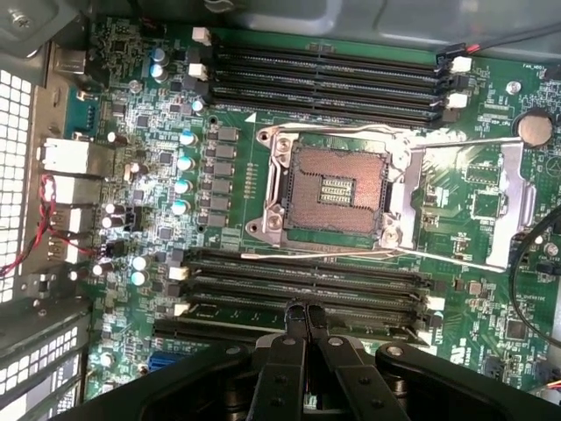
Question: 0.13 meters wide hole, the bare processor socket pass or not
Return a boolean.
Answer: True

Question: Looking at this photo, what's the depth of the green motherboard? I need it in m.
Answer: 0.211 meters

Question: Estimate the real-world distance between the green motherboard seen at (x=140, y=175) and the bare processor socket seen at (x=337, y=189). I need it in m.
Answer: 0.121 meters

